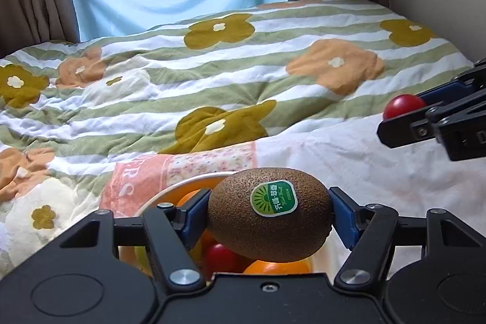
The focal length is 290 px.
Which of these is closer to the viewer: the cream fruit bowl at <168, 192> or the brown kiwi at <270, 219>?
The brown kiwi sits closer.
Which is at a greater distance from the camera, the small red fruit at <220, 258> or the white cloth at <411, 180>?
The white cloth is further.
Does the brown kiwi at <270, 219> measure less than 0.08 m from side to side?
Yep
